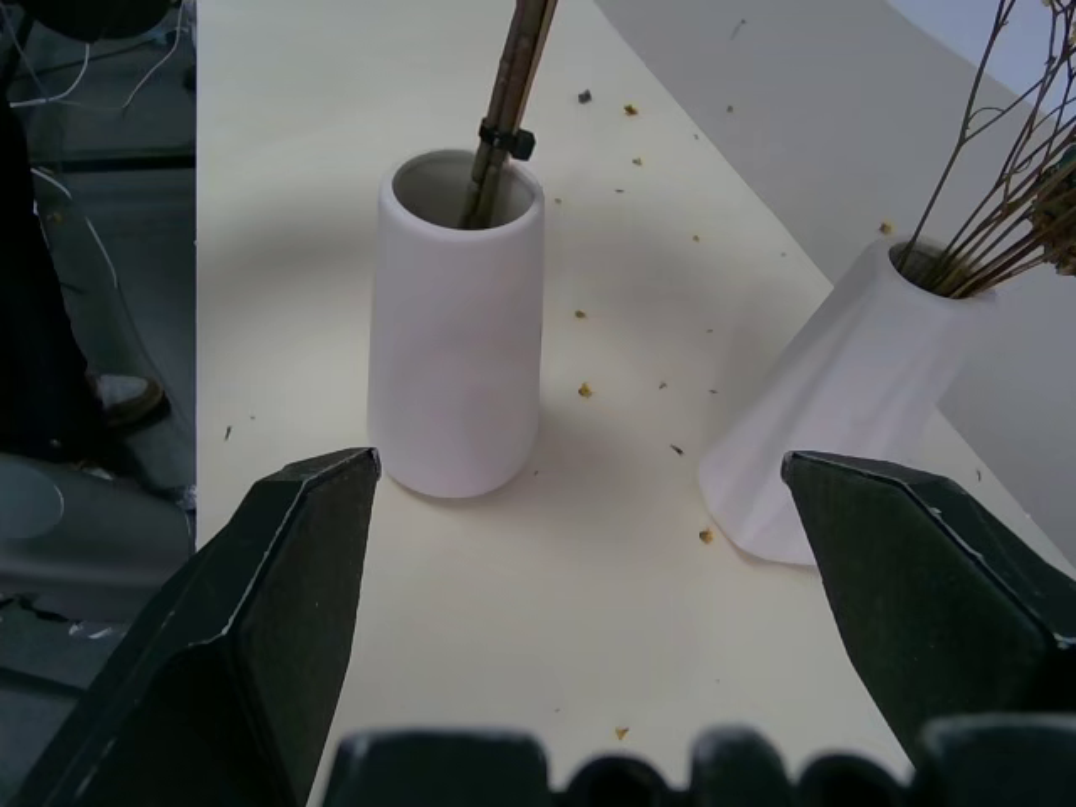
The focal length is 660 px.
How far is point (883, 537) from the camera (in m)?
0.079
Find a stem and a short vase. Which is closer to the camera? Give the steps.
Stem: at (506, 101), depth: about 20.3 cm
Short vase: at (458, 337), depth: about 23.5 cm
Comparison: 20.3 < 23.5
Closer: stem
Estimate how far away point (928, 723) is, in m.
0.072
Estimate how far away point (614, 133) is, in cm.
54.9
